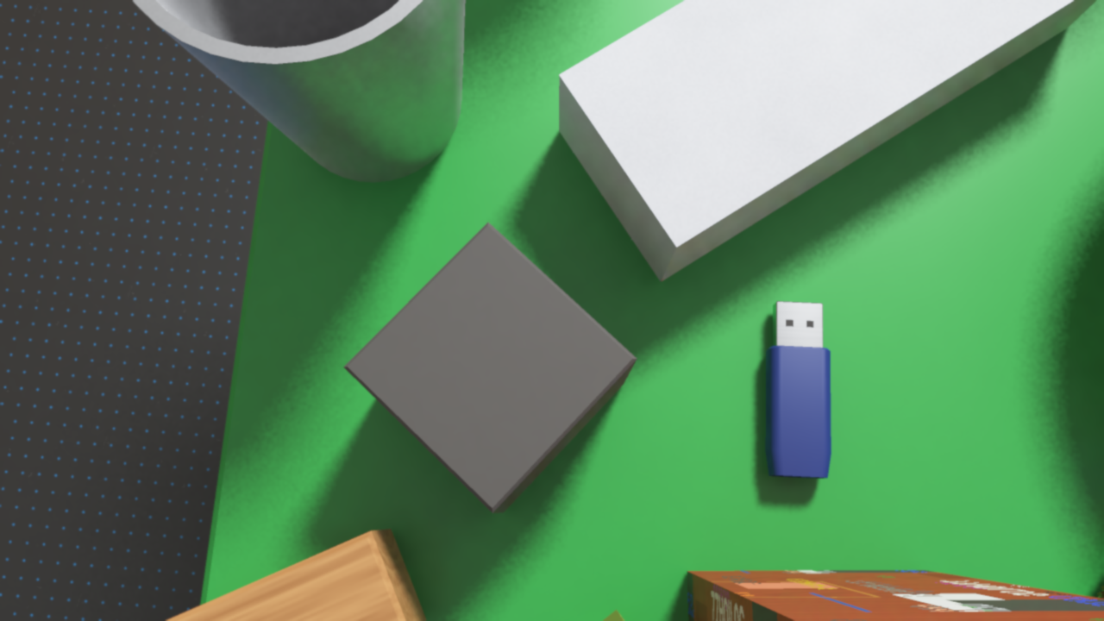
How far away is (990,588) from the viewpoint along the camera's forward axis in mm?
185

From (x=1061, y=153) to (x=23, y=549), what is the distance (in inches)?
41.03

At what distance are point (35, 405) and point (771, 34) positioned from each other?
100.8 centimetres

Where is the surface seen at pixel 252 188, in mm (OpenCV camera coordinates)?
(-332, -135, 1076)

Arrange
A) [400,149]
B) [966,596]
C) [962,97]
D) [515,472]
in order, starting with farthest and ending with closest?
1. [962,97]
2. [400,149]
3. [515,472]
4. [966,596]

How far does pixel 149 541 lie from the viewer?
100.0 cm

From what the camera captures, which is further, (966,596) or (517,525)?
(517,525)

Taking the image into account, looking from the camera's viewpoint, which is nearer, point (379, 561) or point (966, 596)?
point (966, 596)

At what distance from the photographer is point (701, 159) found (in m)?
0.229

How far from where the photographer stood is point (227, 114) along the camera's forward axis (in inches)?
43.08

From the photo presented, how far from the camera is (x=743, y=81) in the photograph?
23.3cm

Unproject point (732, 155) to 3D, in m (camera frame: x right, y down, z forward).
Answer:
(0.043, -0.037, 0.229)

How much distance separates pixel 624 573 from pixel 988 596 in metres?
0.096

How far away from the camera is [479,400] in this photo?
8.18 inches

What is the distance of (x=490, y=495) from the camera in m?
0.204

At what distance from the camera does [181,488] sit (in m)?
1.010

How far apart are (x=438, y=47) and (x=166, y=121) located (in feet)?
3.259
